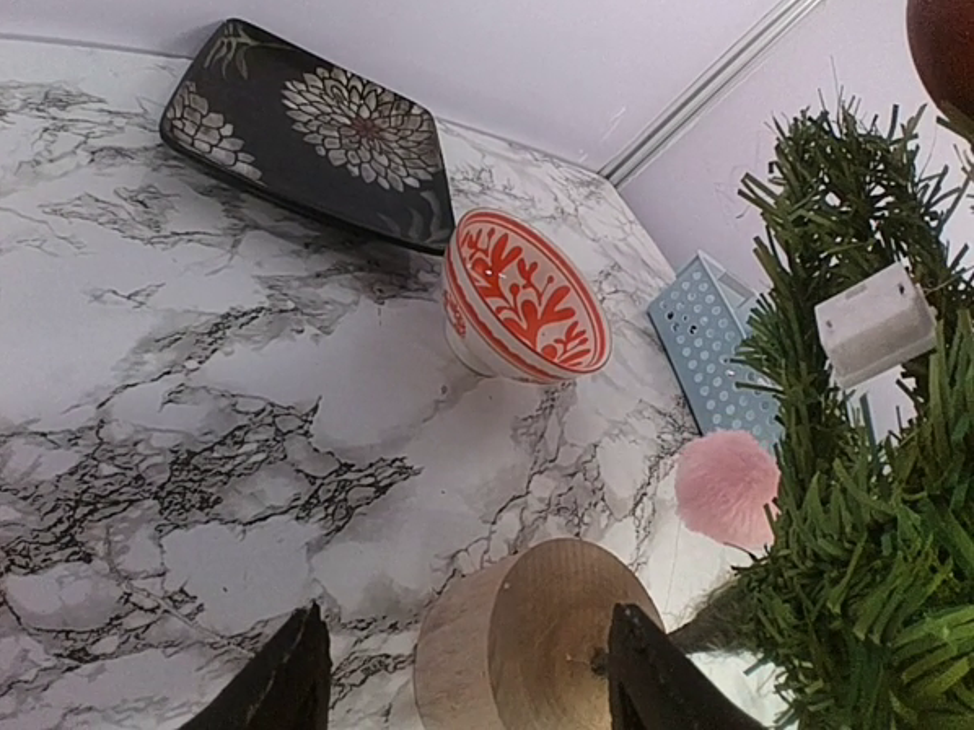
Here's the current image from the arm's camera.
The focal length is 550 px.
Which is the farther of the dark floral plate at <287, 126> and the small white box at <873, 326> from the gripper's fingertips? The dark floral plate.
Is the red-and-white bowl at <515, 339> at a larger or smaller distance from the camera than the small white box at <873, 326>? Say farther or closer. Farther.
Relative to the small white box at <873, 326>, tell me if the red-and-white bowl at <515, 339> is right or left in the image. Left.
